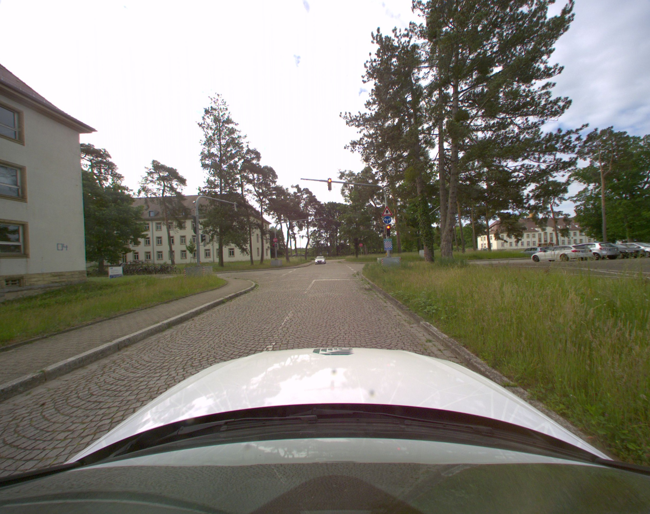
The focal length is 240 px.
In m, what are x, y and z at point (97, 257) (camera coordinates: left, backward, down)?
(28.28, -29.67, 0.20)

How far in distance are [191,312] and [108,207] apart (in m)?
32.8

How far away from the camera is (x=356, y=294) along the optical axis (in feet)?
30.8

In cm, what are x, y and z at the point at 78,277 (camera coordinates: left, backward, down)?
(1876, -1816, 160)

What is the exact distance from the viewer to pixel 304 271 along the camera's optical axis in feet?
78.3

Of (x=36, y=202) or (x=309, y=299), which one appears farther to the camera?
(x=36, y=202)

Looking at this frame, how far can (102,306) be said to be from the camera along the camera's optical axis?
7.05 m

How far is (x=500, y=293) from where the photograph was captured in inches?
175

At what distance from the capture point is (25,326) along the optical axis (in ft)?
16.8

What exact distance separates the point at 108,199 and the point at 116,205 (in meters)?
0.97

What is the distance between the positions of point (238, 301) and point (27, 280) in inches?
645

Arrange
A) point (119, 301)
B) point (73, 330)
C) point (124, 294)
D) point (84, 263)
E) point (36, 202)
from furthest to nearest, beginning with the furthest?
point (84, 263) > point (36, 202) > point (124, 294) > point (119, 301) > point (73, 330)

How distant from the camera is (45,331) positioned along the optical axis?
16.7 ft

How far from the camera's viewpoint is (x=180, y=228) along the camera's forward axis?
50626 mm

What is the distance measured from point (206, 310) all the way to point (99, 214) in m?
30.5

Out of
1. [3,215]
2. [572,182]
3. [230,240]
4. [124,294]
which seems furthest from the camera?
[230,240]

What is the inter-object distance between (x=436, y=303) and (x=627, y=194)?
3474 inches

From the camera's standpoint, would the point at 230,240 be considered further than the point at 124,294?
Yes

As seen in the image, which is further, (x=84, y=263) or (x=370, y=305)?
(x=84, y=263)

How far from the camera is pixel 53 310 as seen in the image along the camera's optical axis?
6979mm

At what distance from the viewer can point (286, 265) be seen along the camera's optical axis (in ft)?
122

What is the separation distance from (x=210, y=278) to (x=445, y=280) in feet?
37.8

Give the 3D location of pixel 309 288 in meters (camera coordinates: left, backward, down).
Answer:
(0.91, -11.01, 1.49)
